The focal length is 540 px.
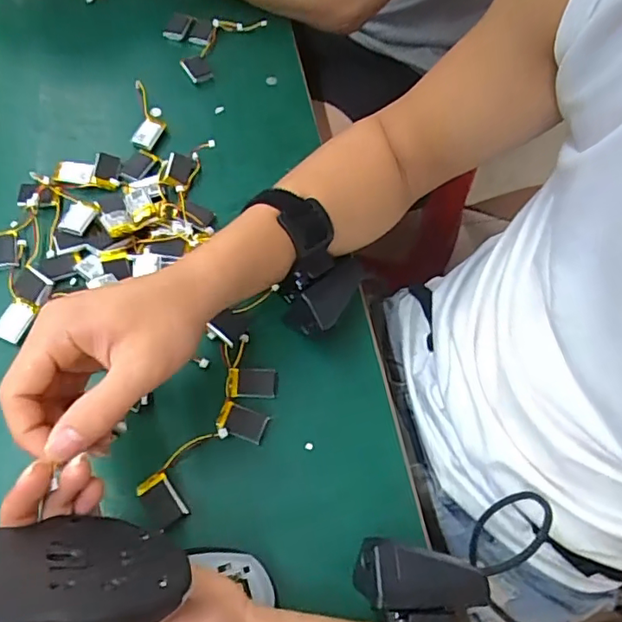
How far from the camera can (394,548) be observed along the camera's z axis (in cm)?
30.5

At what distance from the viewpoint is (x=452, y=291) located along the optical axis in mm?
478

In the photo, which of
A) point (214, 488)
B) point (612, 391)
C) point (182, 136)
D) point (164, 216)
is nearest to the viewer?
point (612, 391)

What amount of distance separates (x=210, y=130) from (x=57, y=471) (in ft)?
1.123

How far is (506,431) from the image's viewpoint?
0.395m

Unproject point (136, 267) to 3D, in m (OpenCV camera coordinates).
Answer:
(-0.131, -0.032, 0.400)

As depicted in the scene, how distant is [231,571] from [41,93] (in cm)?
44.5

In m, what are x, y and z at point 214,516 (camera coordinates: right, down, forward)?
(-0.062, 0.131, 0.352)

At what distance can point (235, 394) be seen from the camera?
38.1 centimetres

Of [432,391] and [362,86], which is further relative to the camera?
[362,86]

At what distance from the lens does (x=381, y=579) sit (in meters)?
0.294

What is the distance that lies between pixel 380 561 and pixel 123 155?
370 millimetres

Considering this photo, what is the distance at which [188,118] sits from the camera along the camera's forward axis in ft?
1.629

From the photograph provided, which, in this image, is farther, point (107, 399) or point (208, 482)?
point (208, 482)

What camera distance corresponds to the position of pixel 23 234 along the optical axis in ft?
1.364

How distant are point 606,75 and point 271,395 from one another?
0.882 feet

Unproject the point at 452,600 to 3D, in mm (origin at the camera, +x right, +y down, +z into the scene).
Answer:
(75, 156, 304)

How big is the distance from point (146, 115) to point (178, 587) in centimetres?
39.6

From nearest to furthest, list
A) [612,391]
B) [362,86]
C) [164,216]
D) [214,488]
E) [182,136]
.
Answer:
[612,391] < [214,488] < [164,216] < [182,136] < [362,86]

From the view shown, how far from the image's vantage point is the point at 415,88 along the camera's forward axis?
1.302ft

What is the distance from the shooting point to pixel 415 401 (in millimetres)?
478

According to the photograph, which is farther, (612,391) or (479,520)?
(479,520)

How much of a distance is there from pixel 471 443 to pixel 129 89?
434mm
